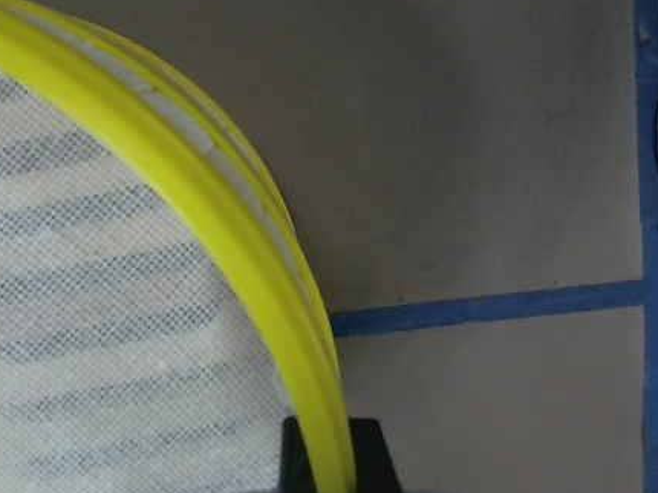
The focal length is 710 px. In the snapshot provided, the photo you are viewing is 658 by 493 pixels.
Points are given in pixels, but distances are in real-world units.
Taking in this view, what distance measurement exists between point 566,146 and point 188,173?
0.596 feet

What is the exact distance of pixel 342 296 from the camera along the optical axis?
26.6 centimetres

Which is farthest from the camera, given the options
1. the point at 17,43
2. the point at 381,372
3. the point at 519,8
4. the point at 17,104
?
the point at 381,372

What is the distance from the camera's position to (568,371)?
0.279 metres

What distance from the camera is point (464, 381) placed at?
0.909 feet

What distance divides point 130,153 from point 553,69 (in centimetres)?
18.5

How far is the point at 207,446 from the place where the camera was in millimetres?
163

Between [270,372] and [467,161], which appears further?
[467,161]

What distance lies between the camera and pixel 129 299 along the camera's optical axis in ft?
0.508

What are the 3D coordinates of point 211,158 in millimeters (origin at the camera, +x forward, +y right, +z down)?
(122, -20, -15)

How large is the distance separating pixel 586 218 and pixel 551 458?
3.74 inches

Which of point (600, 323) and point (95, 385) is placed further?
point (600, 323)

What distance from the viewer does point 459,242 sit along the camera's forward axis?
26.4 centimetres

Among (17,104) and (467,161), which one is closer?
(17,104)

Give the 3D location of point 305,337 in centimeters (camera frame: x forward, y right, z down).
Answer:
(12.6, -0.4, 1.6)

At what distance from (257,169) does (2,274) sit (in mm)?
113

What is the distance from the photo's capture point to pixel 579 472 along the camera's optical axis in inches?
11.40

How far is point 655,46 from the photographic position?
0.832 feet

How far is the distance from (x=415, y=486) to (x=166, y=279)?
172mm

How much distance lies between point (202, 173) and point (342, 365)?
0.167m

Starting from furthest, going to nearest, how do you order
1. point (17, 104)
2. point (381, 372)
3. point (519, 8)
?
point (381, 372) > point (519, 8) > point (17, 104)

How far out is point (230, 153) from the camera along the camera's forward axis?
5.13 inches

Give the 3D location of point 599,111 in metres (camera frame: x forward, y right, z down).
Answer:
(0.257, 0.095, -0.048)
